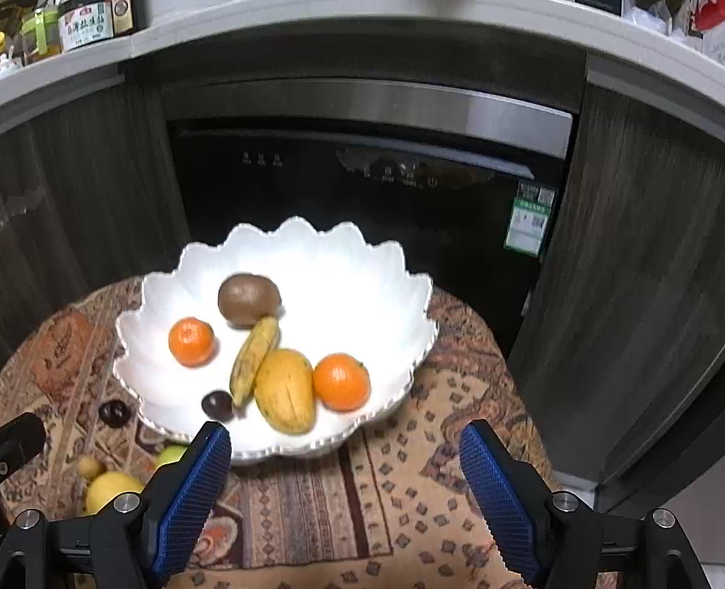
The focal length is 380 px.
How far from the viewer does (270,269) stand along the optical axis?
1.356 ft

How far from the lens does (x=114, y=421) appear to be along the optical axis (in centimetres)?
27.5

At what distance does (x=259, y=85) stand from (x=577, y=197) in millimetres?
411

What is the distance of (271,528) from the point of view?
0.743 feet

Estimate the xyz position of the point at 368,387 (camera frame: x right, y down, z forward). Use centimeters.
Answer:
(0.5, 7.3, 29.1)

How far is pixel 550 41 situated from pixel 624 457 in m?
0.68

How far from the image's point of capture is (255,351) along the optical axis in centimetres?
31.4

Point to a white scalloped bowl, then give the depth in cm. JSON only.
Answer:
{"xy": [352, 275], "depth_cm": 39.9}

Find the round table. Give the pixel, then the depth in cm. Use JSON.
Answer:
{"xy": [400, 514], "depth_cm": 23.6}

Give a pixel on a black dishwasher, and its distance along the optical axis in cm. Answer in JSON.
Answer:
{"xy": [369, 177], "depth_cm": 45.8}

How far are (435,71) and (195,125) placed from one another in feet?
1.25

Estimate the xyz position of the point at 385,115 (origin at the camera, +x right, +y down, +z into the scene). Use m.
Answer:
(0.028, -0.206, 0.400)

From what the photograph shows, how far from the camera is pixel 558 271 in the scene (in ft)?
1.38

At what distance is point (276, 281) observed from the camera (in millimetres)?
410

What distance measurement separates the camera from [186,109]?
0.50m

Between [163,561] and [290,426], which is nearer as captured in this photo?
[163,561]

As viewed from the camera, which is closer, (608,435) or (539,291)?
(539,291)

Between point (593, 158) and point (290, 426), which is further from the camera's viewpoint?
point (593, 158)

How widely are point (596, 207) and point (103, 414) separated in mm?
542

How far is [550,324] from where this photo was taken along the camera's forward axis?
467mm
